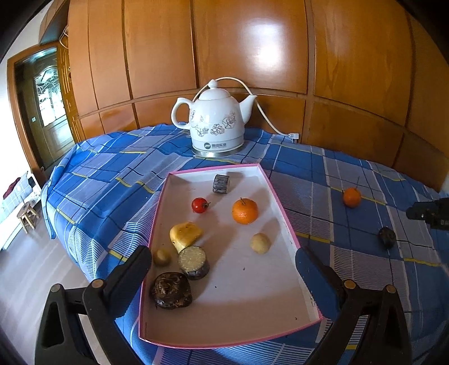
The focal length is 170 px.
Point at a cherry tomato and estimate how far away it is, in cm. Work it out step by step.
Pixel: (200, 204)
Edges: (191, 202), (207, 208)
Apparent size = √((207 − 191)² + (208 − 202)²) = 17 px
Actual size ≈ 2.7 cm
Depth = focal length × actual size / apparent size = 170 × 2.7 / 17 = 27.0 cm
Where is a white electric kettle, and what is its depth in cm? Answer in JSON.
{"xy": [214, 123], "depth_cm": 39.0}
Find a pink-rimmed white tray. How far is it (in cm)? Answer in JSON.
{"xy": [283, 213], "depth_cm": 23.8}
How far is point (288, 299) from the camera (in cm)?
16.7
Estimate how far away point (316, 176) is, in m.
0.362
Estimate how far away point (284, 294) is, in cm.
17.3
